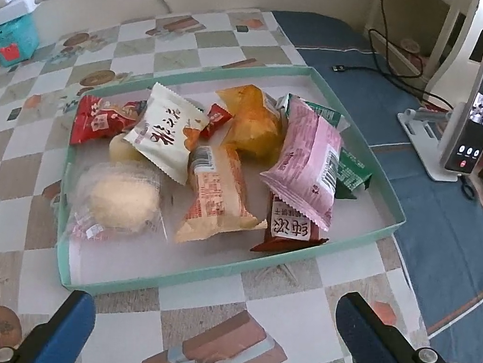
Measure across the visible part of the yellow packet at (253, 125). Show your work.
Real size: about 4.8 cm
Opposite edges: (229, 128), (282, 122)
Size in the image = sqrt((282 - 229)^2 + (128 - 122)^2) = 53 px
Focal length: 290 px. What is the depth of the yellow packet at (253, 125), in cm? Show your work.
Distance from the camera = focal length * real size / size in the image = 290 * 4.8 / 53 = 26.3 cm
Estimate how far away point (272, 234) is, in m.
0.216
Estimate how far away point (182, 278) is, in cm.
21.0
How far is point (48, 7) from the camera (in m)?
0.396
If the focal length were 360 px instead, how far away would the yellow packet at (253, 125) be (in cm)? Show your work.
Distance from the camera = focal length * real size / size in the image = 360 * 4.8 / 53 = 32.6 cm
